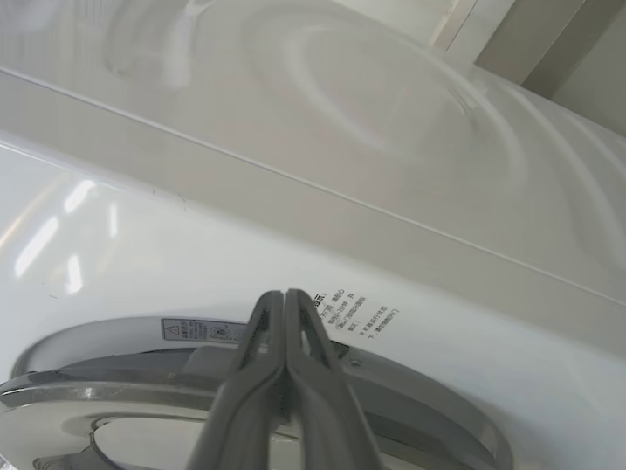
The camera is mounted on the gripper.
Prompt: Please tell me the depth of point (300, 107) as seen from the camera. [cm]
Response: The depth is 29.2 centimeters.

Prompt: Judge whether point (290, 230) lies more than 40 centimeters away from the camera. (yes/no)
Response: No

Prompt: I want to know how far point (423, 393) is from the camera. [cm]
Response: 25.0 centimeters from the camera.

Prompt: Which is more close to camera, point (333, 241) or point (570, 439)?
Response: Point (333, 241), I think.

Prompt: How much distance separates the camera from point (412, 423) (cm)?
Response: That's 23.9 centimeters.

